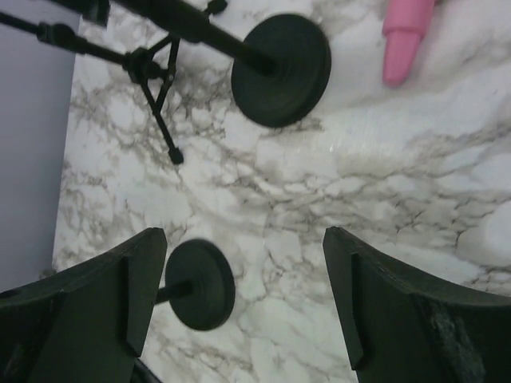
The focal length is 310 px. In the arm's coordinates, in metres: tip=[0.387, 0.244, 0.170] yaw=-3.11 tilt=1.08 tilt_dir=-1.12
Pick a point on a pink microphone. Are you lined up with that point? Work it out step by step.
Pink microphone: at (407, 21)
Going straight down, the gripper lands at: (356, 224)
Error right in the picture: about 0.054 m
Error up in the picture: about 0.143 m
Picture right, in the arm's axes = (cos(yaw), sin(yaw)) = (cos(-3.11), sin(-3.11)) = (-1.000, -0.032)
Picture up, in the arm's axes = (-sin(yaw), cos(yaw)) = (0.032, -1.000)
Move = error right * picture right + error up * picture up = 0.054 * (-1.000, -0.032) + 0.143 * (0.032, -1.000) = (-0.049, -0.145) m
Target = tip + move = (0.387, 0.244) + (-0.049, -0.145) = (0.338, 0.099) m
Length of the move = sqrt((-0.049)^2 + (-0.145)^2) = 0.153 m
Lined up (within 0.02 m)? 0.153 >= 0.02, so no
